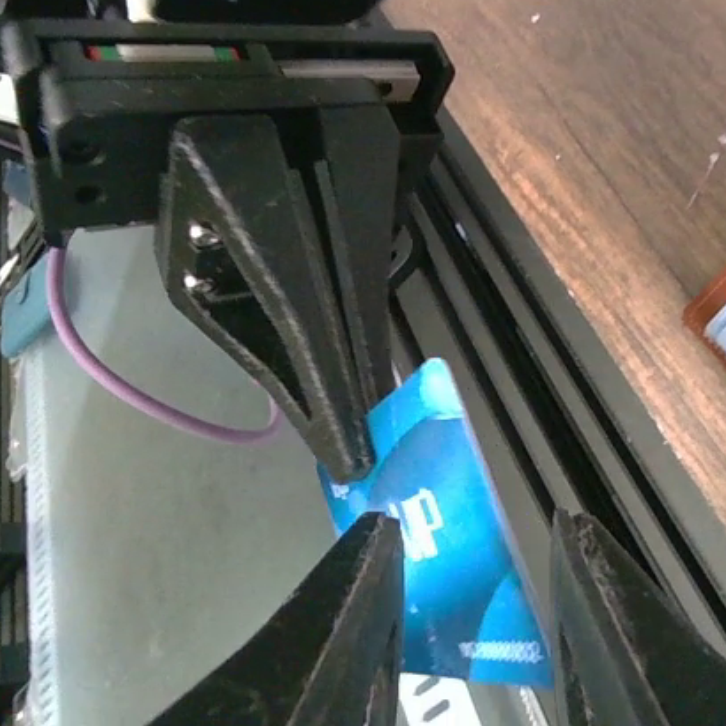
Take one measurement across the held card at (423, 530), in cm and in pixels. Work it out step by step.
Real size ≈ 5.4 cm
Edge pixels: (376, 406), (480, 682)
Apparent size = √((480 − 376)² + (682 − 406)²) = 295 px
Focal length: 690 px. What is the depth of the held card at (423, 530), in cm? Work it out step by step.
Distance = focal length × real size ÷ apparent size = 690 × 5.4 ÷ 295 = 12.6 cm
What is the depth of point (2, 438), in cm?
71.1
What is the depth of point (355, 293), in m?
0.149
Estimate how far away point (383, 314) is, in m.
0.151
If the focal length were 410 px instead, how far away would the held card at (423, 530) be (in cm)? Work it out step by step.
Distance = focal length × real size ÷ apparent size = 410 × 5.4 ÷ 295 = 7.5 cm
